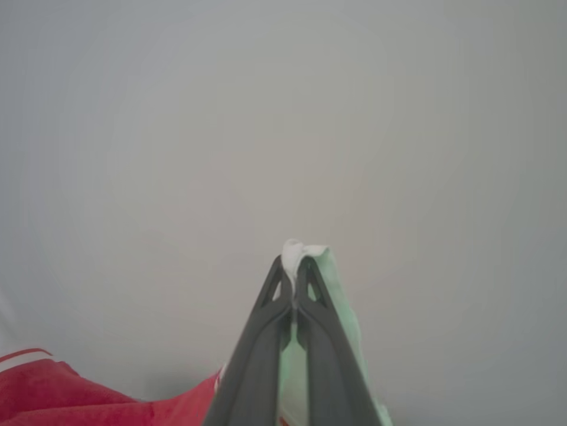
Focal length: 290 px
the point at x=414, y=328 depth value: 0.43 m
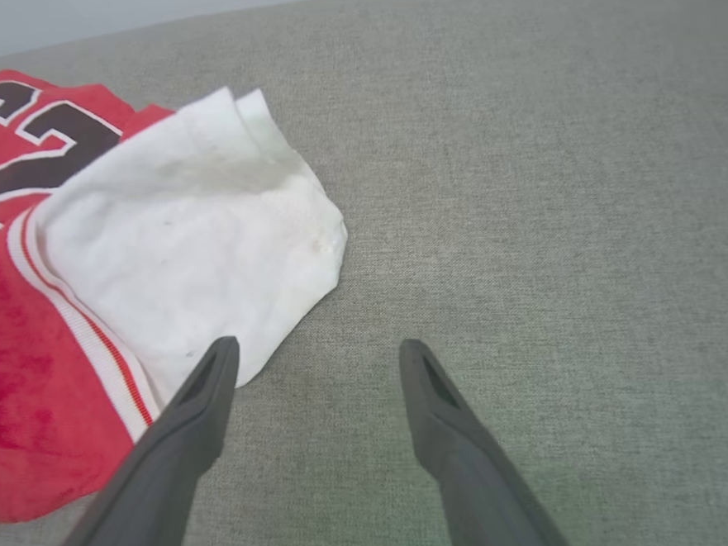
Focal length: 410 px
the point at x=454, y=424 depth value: 0.08 m
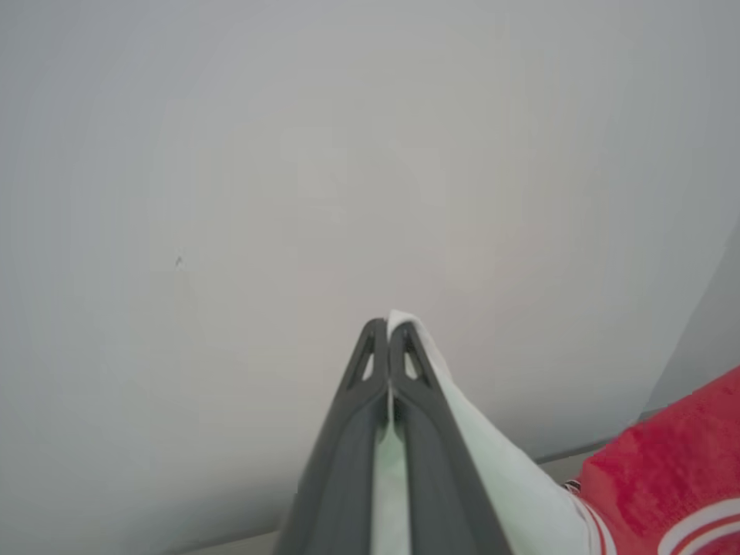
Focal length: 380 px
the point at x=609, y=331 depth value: 0.51 m
